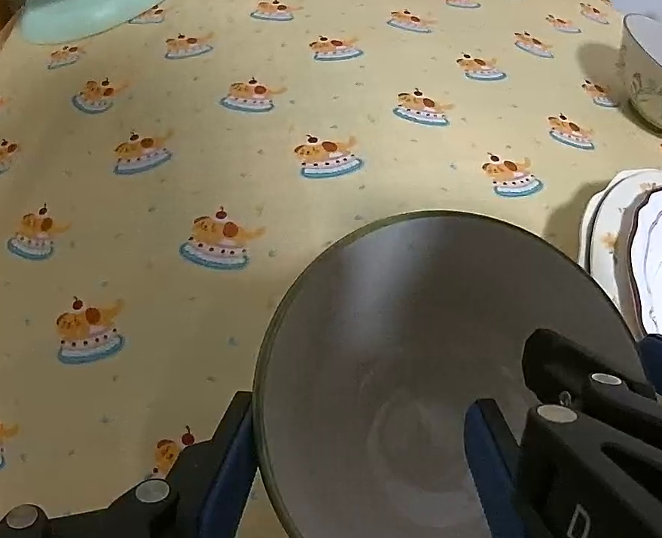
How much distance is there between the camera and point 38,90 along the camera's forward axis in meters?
0.29

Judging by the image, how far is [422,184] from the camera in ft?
0.86

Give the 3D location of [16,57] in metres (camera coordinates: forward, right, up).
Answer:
(0.319, -0.290, 0.193)

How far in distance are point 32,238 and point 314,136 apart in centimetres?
18.2

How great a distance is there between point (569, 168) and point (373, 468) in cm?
25.0

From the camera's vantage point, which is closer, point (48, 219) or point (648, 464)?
point (648, 464)

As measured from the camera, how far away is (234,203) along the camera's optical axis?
24.8 centimetres

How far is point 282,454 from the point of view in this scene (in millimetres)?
100

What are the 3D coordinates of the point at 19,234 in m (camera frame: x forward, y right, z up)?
(0.230, -0.186, 0.021)

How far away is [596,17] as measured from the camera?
41.3 centimetres

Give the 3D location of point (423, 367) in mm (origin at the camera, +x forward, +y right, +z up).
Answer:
(140, 29, -31)

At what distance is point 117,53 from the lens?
316mm

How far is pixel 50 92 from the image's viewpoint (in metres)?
0.29

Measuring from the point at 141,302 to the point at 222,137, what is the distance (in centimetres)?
11.5

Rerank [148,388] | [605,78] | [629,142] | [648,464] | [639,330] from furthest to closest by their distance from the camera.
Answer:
1. [605,78]
2. [629,142]
3. [148,388]
4. [639,330]
5. [648,464]

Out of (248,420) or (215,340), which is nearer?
(248,420)

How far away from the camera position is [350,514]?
110mm

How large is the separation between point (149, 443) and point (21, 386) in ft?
0.25

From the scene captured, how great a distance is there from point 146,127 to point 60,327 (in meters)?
0.14

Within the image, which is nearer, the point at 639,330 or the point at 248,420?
the point at 248,420

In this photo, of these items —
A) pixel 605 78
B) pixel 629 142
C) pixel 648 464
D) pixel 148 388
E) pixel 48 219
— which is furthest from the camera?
pixel 605 78

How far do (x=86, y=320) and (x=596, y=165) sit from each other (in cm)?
33.5

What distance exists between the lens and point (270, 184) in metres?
0.26
